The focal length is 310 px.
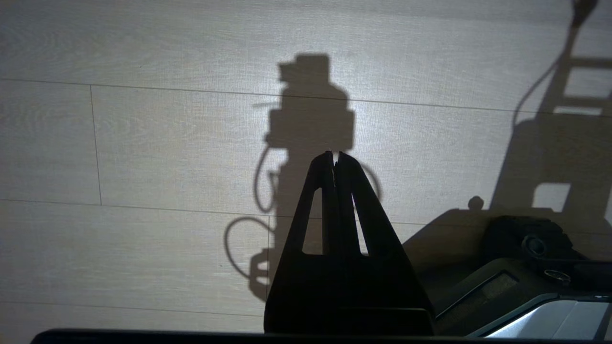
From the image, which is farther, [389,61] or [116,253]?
[116,253]

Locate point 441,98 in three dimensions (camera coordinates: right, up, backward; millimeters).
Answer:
(208, 120, -482)

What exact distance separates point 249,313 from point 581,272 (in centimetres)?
49.1

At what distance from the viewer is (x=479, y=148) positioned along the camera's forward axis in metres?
0.499

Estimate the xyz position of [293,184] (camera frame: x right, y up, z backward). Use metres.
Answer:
(-0.021, -0.013, -0.513)

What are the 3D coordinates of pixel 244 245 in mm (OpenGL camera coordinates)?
(-108, -120, -539)

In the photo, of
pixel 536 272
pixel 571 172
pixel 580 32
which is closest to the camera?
pixel 536 272

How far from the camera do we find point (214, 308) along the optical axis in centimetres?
57.3

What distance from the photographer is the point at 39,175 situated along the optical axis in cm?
51.7

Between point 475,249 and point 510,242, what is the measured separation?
0.326 ft

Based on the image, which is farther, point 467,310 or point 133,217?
point 133,217

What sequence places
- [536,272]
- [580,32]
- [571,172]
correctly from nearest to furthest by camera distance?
[536,272]
[580,32]
[571,172]

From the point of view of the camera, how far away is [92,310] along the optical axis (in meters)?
0.582

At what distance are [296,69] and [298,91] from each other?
0.107 feet

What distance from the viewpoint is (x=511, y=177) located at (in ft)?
1.670

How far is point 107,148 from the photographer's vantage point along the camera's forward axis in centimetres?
50.3

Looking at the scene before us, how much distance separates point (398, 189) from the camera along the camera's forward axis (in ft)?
1.690

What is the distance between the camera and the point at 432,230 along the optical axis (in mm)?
530

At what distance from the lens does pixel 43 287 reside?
1.874 ft

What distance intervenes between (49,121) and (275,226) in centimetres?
40.0

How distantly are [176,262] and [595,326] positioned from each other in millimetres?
565

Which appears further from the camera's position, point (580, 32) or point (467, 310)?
point (580, 32)

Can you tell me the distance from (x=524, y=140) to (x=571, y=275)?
24.7 cm
